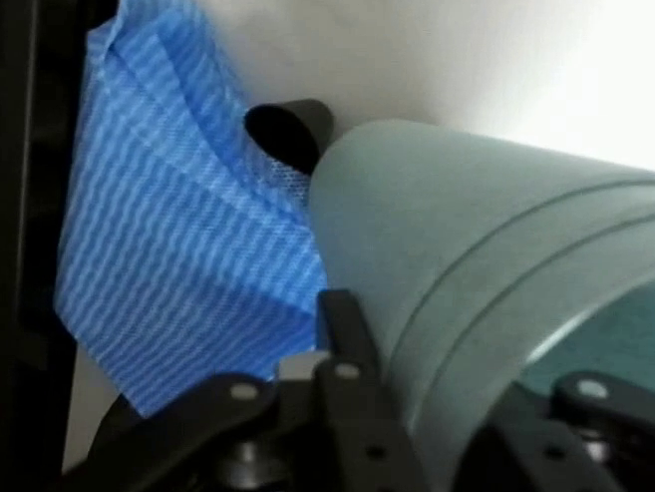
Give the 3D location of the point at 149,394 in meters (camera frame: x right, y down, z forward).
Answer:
(-0.077, 0.064, 0.306)

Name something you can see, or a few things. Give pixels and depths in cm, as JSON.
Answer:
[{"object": "blue cloth", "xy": [191, 222], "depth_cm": 31.0}]

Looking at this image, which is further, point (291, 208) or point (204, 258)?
point (204, 258)

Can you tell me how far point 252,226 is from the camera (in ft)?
0.99

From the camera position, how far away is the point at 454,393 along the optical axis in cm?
11.6

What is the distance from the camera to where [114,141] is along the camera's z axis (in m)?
0.31

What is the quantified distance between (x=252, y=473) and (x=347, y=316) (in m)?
0.04

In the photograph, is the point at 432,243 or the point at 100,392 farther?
the point at 100,392

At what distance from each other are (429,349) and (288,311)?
0.19 meters

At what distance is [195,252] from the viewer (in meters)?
0.32

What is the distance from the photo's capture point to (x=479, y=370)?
115mm

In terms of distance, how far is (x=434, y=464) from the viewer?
0.12 meters

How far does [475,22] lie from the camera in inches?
10.28

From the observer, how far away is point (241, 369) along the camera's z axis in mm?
297

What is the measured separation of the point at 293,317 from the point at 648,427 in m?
0.20

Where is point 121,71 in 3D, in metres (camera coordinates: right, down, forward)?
(-0.084, -0.071, 0.291)

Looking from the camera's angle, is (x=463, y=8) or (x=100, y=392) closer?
(x=463, y=8)

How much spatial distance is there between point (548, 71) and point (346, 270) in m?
0.12
